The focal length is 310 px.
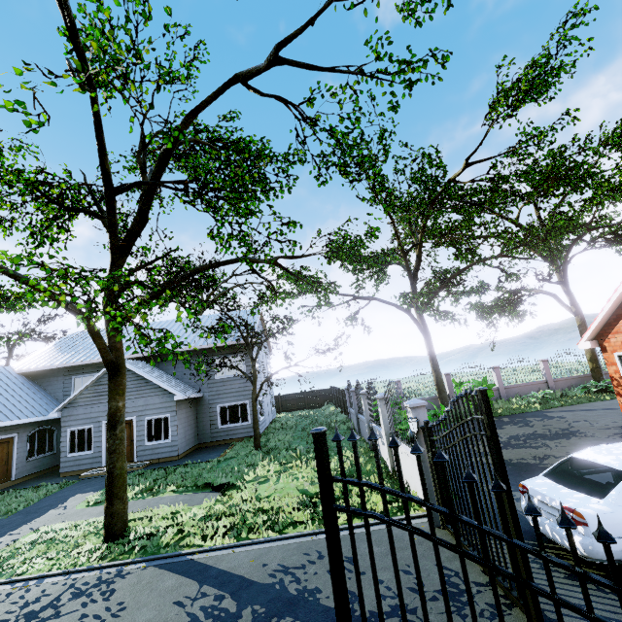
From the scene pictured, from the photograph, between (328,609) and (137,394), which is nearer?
(328,609)

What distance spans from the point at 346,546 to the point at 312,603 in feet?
5.42

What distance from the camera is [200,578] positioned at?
235 inches

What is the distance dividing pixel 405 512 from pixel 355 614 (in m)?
3.58

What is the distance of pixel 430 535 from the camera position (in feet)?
7.61

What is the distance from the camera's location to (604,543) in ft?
6.09

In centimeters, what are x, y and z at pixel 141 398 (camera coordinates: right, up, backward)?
(-913, -474, -1675)

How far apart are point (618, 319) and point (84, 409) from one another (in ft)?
76.8

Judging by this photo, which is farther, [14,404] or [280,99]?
[14,404]

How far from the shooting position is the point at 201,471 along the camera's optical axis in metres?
12.6

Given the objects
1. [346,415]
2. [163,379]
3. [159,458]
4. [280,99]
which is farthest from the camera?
[346,415]

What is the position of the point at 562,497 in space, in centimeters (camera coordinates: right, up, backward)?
(402, -298, -498)

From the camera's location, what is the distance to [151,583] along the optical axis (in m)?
6.04

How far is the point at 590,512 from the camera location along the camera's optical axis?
14.9 ft

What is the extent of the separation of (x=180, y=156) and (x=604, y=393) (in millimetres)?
25961

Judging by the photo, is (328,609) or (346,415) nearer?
(328,609)

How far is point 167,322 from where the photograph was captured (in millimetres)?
25250

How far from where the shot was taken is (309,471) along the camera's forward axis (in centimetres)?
1089

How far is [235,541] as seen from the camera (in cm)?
712

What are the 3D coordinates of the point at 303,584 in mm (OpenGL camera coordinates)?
(-126, -4728, -5375)

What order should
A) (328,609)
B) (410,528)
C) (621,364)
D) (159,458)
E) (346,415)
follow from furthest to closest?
1. (346,415)
2. (159,458)
3. (621,364)
4. (328,609)
5. (410,528)

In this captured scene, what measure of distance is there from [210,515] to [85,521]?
419cm

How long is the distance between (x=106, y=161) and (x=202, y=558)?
32.2 ft
